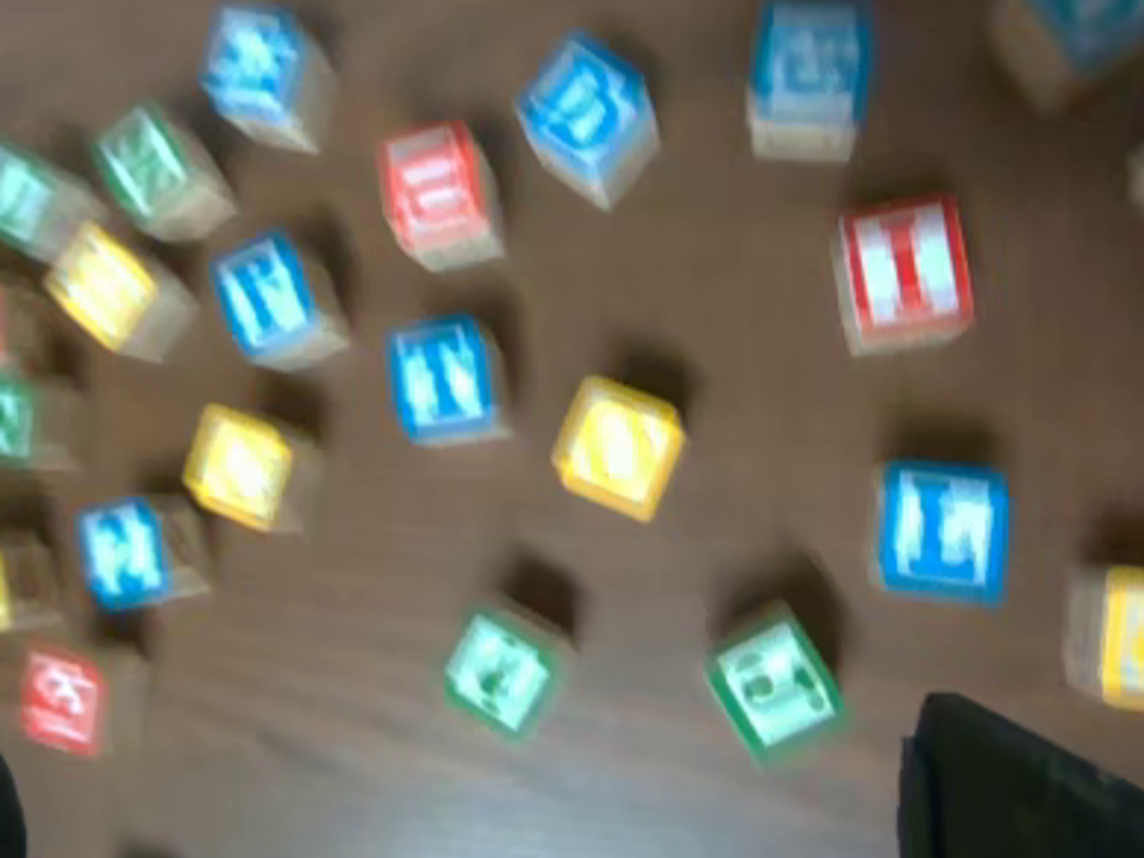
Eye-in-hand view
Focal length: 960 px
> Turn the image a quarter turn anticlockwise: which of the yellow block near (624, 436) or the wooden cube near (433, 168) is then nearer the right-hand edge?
the yellow block
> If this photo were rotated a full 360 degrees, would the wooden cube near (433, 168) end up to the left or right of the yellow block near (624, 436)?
left
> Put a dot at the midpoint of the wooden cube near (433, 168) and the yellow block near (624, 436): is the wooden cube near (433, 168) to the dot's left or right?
left
